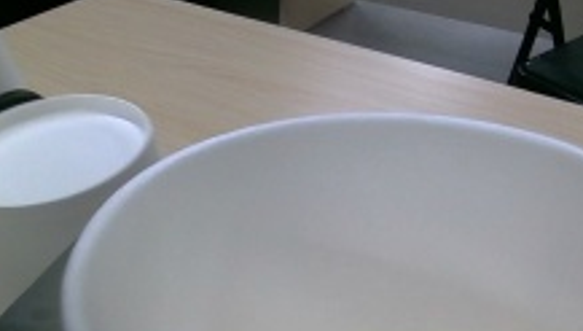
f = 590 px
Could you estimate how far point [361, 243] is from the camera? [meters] 0.094
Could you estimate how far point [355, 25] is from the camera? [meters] 2.176
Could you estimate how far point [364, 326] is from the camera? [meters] 0.097
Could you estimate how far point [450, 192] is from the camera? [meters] 0.089
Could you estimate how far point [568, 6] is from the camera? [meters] 1.448
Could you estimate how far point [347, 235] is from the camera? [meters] 0.094
